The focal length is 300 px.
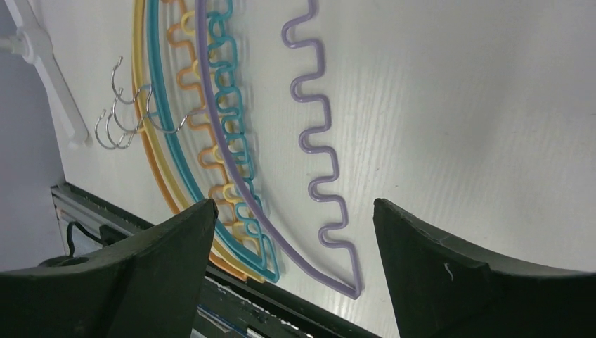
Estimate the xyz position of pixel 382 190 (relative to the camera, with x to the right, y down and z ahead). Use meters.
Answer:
(0.074, 0.018, 0.261)

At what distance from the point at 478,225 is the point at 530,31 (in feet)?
0.441

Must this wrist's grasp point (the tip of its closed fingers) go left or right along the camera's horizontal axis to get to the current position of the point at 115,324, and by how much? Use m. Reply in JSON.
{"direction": "left", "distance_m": 0.040}

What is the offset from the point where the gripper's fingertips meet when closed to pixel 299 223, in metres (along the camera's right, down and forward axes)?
(0.005, 0.039, 0.170)

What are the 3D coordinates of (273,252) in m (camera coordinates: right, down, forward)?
(-0.026, 0.094, 0.345)

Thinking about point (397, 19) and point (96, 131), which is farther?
point (96, 131)

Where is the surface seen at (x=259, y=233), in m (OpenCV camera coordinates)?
(-0.041, 0.071, 0.341)

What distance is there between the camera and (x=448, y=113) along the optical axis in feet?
0.721

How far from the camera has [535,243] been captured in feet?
0.696

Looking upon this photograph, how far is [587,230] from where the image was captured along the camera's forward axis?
0.640 ft

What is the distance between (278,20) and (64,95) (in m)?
0.438

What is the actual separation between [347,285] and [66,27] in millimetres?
550

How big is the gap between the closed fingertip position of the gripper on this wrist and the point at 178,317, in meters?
0.069

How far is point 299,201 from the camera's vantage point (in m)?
0.312

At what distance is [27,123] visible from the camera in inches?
24.02

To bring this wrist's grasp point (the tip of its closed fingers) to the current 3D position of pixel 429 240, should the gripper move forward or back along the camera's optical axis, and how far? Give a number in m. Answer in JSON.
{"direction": "back", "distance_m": 0.057}

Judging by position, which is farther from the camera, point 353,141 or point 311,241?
point 311,241

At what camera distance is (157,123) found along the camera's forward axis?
1.272ft

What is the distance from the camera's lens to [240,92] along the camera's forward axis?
31.5 centimetres

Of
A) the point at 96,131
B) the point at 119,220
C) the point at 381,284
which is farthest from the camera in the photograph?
the point at 119,220

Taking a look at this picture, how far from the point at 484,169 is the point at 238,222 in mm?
259

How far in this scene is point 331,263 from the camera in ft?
1.021

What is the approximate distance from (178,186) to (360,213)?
0.814 feet

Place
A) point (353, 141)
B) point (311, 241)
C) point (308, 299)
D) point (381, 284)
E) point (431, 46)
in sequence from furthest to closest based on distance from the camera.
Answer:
point (308, 299) > point (311, 241) > point (381, 284) > point (353, 141) > point (431, 46)

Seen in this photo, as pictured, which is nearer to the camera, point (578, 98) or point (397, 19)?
point (578, 98)

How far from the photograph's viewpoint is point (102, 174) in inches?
20.60

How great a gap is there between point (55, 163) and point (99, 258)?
0.763 metres
